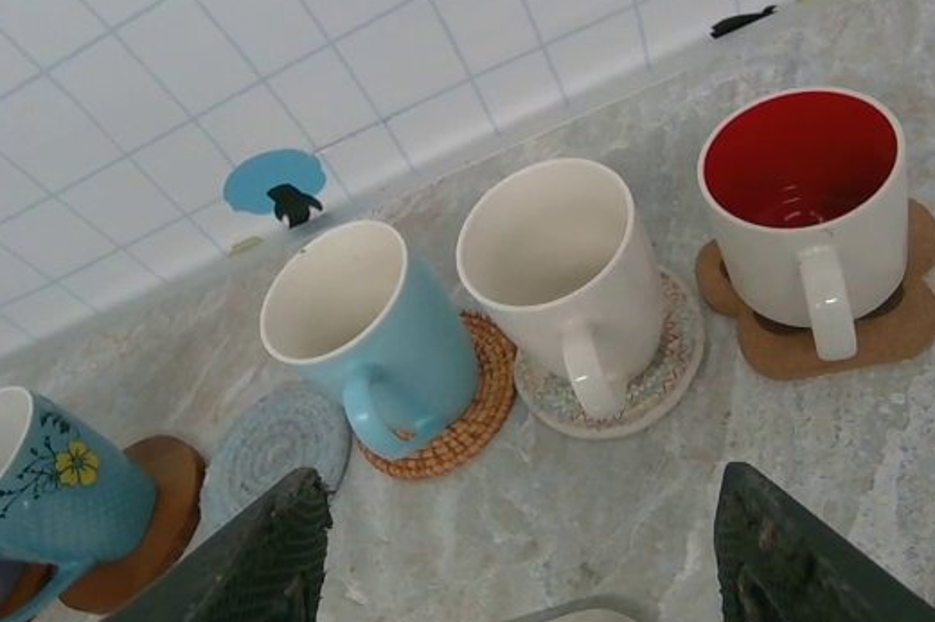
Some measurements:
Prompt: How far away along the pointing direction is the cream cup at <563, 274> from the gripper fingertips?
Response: 0.255 m.

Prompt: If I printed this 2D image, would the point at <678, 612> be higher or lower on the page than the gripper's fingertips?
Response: Lower.

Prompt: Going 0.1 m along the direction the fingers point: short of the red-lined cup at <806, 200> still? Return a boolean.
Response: True

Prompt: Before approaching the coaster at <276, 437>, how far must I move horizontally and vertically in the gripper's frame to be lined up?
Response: 0.149 m to the left / 0.225 m down.

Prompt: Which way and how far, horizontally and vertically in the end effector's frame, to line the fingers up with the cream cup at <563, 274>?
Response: 0.024 m to the right / 0.101 m down.

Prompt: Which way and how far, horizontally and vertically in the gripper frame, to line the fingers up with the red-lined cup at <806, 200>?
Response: 0.149 m to the right / 0.064 m down.

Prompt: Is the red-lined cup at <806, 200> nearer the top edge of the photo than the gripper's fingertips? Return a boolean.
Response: True.

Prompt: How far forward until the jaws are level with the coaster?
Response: 0.269 m.

